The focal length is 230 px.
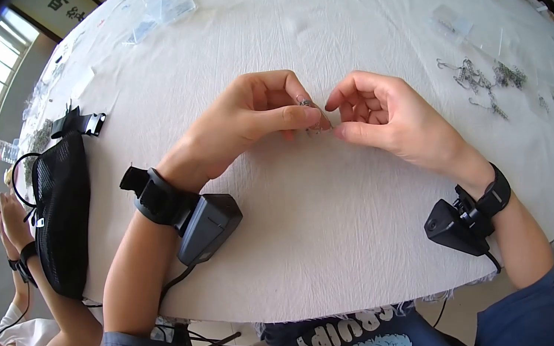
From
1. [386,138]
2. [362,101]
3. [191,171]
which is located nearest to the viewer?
[386,138]

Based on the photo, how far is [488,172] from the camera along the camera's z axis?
120 millimetres

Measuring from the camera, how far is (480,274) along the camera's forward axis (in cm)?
15.0

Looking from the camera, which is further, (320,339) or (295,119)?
(320,339)

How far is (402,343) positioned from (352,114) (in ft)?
1.02

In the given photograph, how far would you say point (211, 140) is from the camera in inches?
6.32

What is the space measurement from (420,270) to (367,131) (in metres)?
0.14

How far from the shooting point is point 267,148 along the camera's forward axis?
0.22 metres

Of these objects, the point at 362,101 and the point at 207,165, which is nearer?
the point at 207,165

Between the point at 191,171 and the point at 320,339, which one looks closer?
the point at 191,171

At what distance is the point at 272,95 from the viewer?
0.19 meters

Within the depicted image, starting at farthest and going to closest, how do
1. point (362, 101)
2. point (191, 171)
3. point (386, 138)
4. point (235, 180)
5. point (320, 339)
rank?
point (320, 339) > point (235, 180) > point (362, 101) > point (191, 171) > point (386, 138)

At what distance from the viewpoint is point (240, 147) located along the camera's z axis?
0.17 meters

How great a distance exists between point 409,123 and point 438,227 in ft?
0.28

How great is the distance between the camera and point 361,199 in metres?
0.20

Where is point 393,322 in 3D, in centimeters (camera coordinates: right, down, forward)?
(17.6, 22.9, 26.2)

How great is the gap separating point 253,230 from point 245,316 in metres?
0.09

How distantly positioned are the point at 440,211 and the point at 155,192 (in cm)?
23.0

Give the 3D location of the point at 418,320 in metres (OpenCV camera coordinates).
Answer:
(0.191, 0.200, 0.219)

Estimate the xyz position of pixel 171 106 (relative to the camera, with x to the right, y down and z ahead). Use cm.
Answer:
(-13.4, -8.6, 26.0)

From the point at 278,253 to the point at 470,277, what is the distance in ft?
0.68

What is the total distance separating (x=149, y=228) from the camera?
6.57 inches

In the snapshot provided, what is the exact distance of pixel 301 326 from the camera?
326 millimetres
